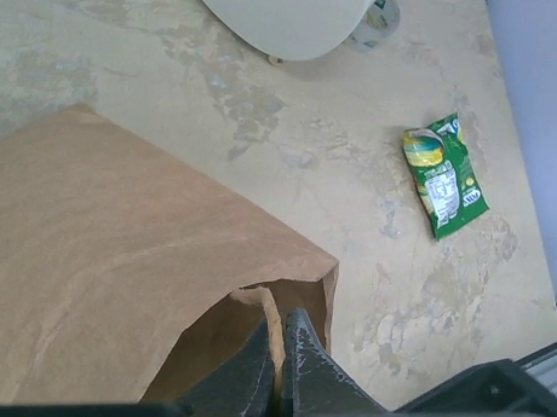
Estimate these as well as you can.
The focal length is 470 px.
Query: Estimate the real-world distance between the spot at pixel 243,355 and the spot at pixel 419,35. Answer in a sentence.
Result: The segment joining the spot at pixel 243,355 and the spot at pixel 419,35 has a length of 78.0 cm.
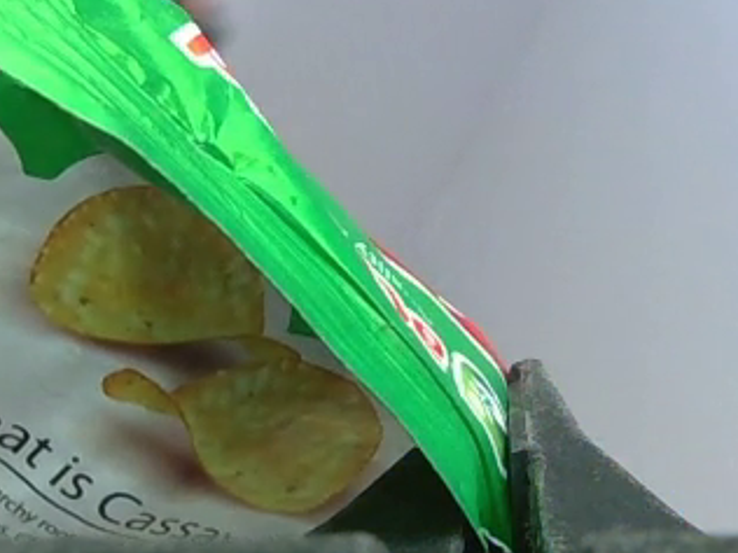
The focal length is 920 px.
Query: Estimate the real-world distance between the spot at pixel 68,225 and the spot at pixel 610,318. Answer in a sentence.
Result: The segment joining the spot at pixel 68,225 and the spot at pixel 610,318 has a length of 75.2 cm.
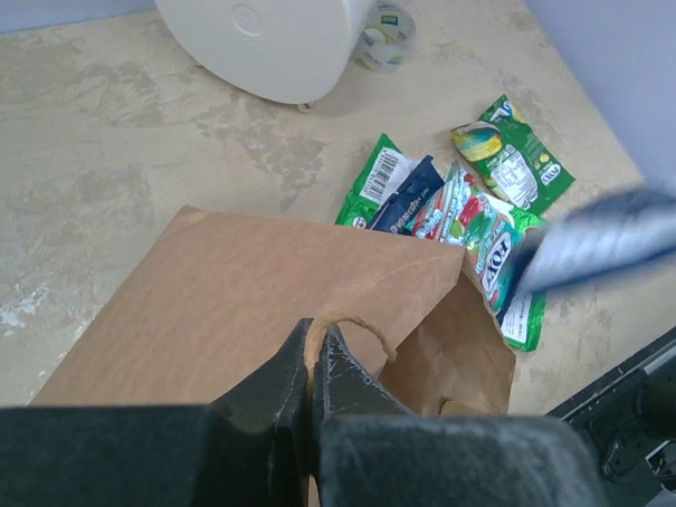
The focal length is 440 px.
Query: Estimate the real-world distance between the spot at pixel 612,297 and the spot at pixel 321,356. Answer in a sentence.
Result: The segment joining the spot at pixel 612,297 and the spot at pixel 321,356 has a length of 64.3 cm.
